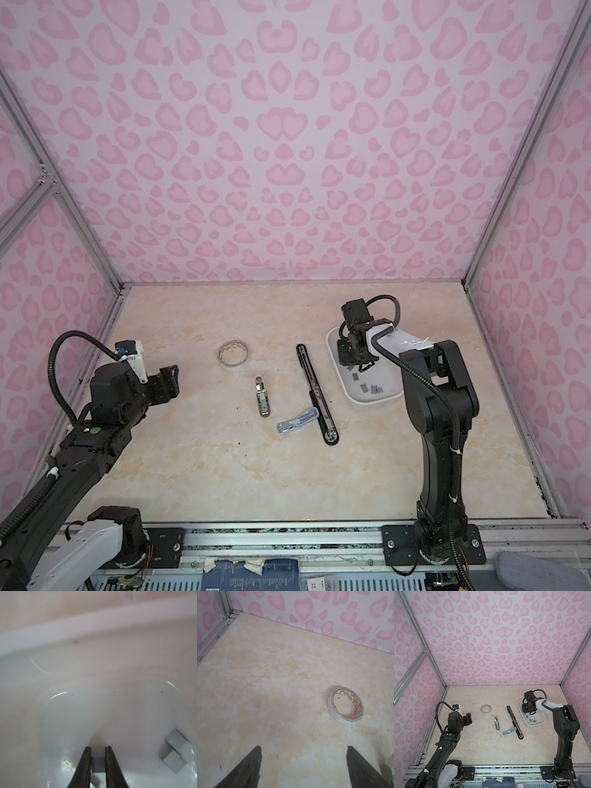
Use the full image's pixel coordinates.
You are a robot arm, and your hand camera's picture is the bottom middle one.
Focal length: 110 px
Does the tape roll seen at x=345, y=706 appear on the right-hand side relative to the gripper?
A) Yes
B) No
A) Yes
How far forward along the gripper's pointing direction does the tape roll seen at x=345, y=706 sit relative to the gripper's fingertips?
A) 4.1 in
B) 7.4 in
B) 7.4 in
